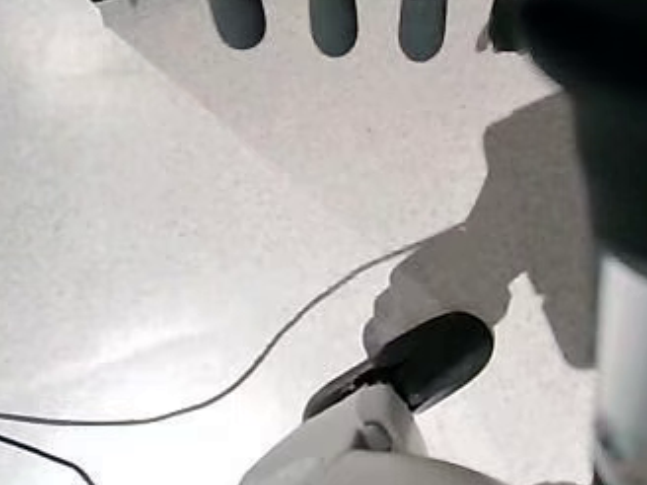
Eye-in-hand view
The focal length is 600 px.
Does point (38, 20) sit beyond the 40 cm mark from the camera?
yes
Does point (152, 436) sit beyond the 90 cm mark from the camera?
no
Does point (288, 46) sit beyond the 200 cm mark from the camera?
no
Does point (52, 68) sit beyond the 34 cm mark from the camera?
yes
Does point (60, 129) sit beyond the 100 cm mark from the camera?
no
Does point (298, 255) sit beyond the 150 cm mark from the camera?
no
